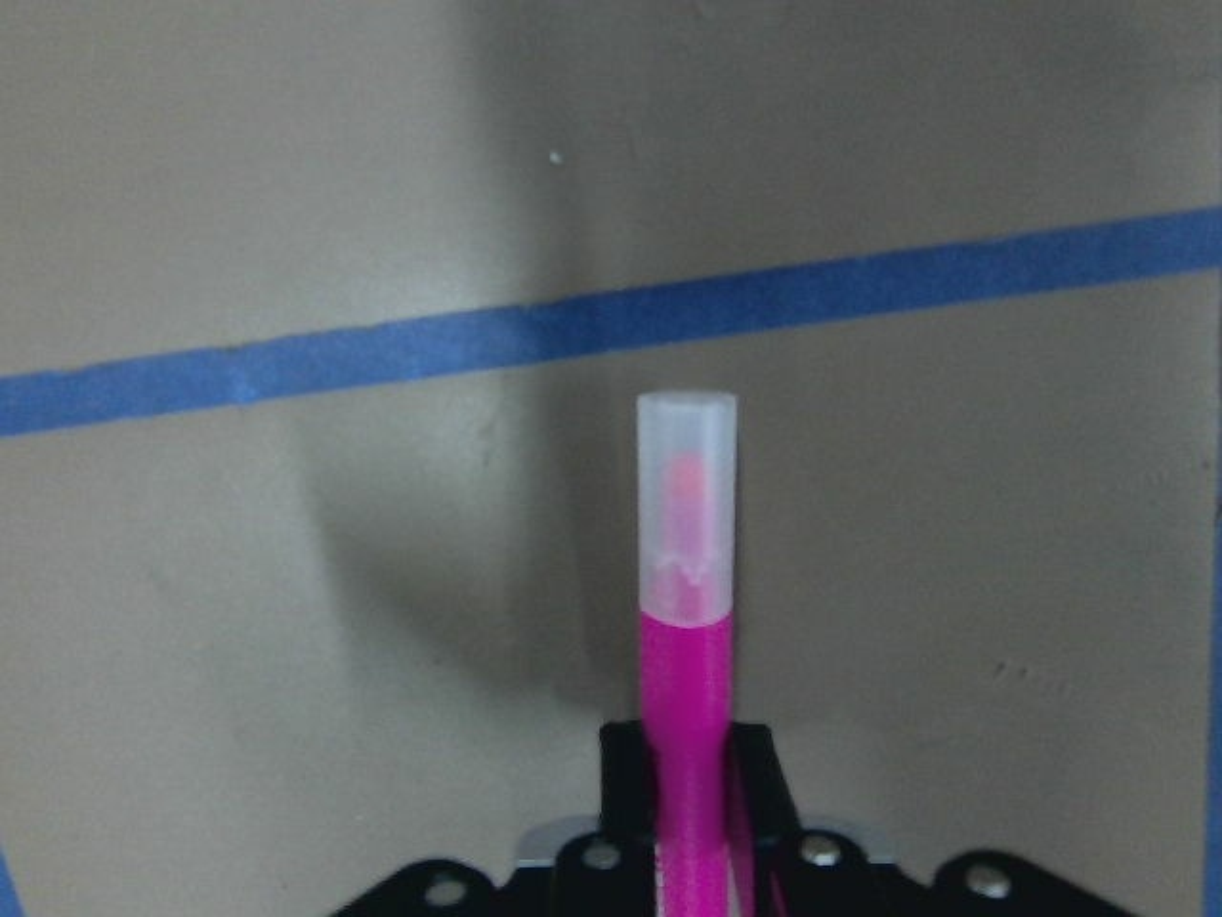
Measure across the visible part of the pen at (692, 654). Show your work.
True size ≈ 1.4 cm
Edges: (642, 654), (730, 654)
Apparent size = 730 − 642 = 88 px
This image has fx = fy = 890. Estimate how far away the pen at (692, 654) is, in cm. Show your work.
Distance from the camera = focal length × true size / apparent size = 890 × 1.4 / 88 = 14.2 cm
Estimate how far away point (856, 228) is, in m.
0.145
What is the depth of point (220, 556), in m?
0.160
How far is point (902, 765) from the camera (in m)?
0.170
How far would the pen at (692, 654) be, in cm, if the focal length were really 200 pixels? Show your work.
Distance from the camera = focal length × true size / apparent size = 200 × 1.4 / 88 = 3.2 cm
